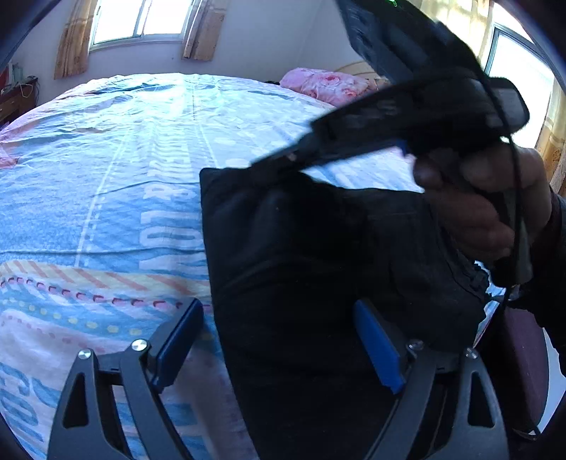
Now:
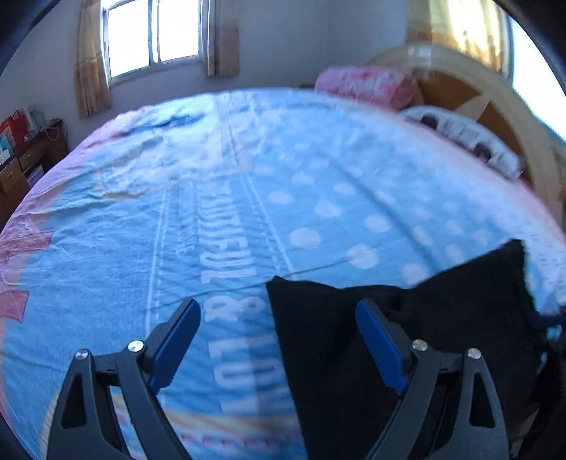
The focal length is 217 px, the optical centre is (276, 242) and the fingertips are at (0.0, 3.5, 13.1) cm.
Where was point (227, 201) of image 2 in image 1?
[180, 138]
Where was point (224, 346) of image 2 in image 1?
[155, 215]
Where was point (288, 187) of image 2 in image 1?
[233, 137]
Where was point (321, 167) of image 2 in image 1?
[265, 130]
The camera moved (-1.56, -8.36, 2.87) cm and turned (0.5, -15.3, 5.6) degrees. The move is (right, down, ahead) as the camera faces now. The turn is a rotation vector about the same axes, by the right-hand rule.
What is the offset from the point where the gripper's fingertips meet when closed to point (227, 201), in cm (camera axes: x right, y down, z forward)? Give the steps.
Same point in image 1: (180, 138)
Lens distortion: too large to triangulate
Estimated depth ≈ 25.4 cm
Right of the camera = (x - centre x) × depth / focal length = (227 - 276) × 25.4 / 217 = -5.7 cm
Down from the camera = (y - centre y) × depth / focal length = (201 - 242) × 25.4 / 217 = -4.8 cm
Offset = (right, down, depth) - fingertips = (-5.7, -4.8, 25.4) - (0.0, 3.5, 13.1) = (-5.7, -8.3, 12.3) cm
Is that point where the fingertips would close? no
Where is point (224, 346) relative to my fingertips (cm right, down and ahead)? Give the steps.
Same point in image 1: (155, 215)
Lens distortion: too large to triangulate
Estimated depth ≈ 13.6 cm
Right of the camera ≈ -3.6 cm
Down from the camera ≈ 7.3 cm
Offset = (right, down, depth) - fingertips = (-3.6, 7.3, 13.6) - (0.0, 3.5, 13.1) = (-3.6, 3.8, 0.5) cm
Is that point where the fingertips would close? no
